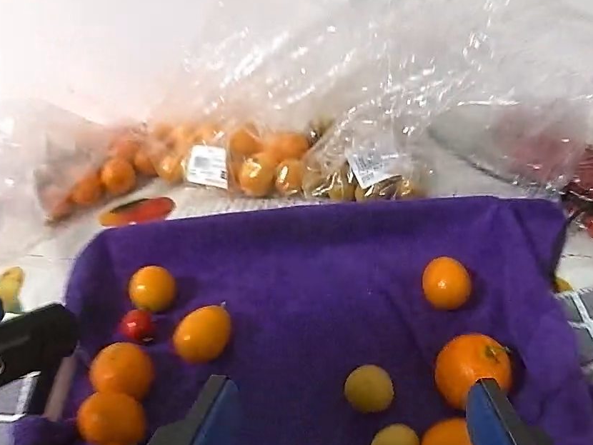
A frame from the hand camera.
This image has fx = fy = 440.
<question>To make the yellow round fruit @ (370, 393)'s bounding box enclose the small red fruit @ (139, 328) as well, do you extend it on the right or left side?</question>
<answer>Left</answer>
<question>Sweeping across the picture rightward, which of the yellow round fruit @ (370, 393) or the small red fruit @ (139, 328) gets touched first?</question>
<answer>The small red fruit</answer>
